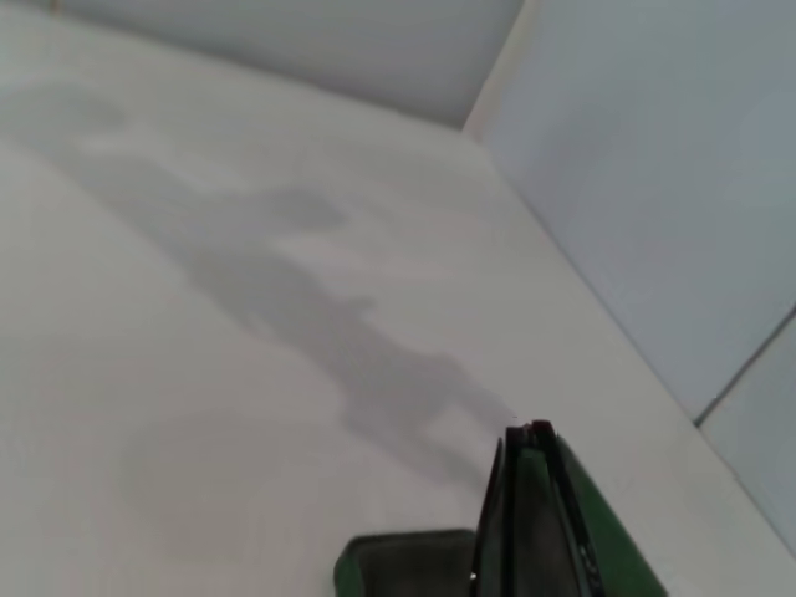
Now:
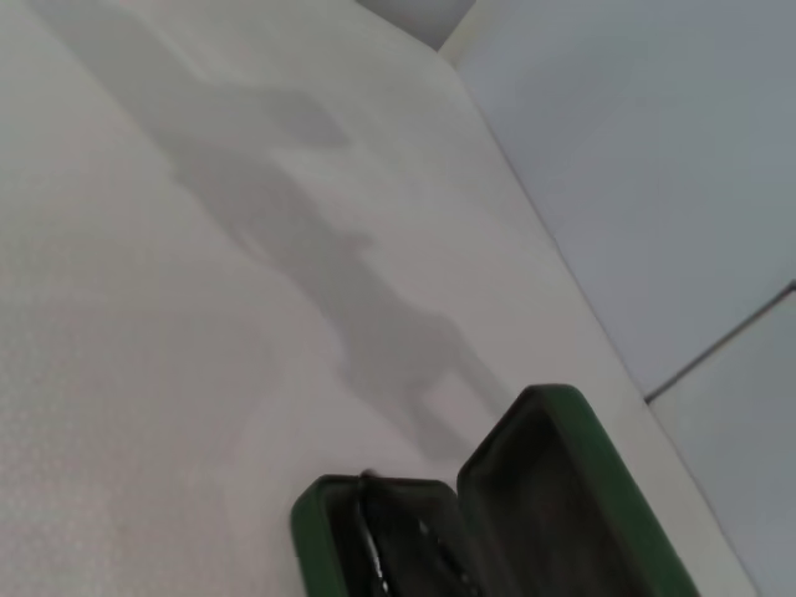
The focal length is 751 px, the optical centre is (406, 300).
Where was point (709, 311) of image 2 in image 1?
[736, 329]
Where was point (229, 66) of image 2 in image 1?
[264, 196]
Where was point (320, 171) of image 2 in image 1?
[350, 269]
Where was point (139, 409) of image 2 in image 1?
[201, 502]
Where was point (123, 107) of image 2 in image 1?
[175, 254]
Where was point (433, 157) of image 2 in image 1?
[461, 231]
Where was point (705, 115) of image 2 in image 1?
[700, 146]
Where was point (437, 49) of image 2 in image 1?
[462, 128]
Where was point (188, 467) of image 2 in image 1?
[243, 544]
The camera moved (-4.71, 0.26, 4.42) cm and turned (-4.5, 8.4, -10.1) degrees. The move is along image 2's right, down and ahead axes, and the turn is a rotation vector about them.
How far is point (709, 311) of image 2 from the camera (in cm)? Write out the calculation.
Same point in image 1: (736, 329)
Lens distortion: small
Without the rotation = (736, 329) rotated by (4.5, -8.4, 10.1) degrees = (607, 315)
Shift in x = 607 - 709 = -102 px
Pixels from centre = 607 - 406 = 201 px
Depth = (focal length * move right - pixels from centre * move ahead) / shift = (751 * (-4.71) - 201 * 4.42) / (-102) = (-3537.21 - 888.42) / (-102) = -4425.63 / (-102) = 43.4 cm
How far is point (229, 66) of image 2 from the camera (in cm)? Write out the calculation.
Same point in image 1: (264, 196)
Lens distortion: small
Without the rotation = (264, 196) rotated by (4.5, -8.4, 10.1) degrees = (170, 95)
Shift in x = 170 - 229 = -59 px
Pixels from centre = 170 - 406 = -236 px
Depth = (focal length * move right - pixels from centre * move ahead) / shift = (751 * (-4.71) - (-236) * 4.42) / (-59) = (-3537.21 - (-1043.12)) / (-59) = -2494.09 / (-59) = 42.3 cm
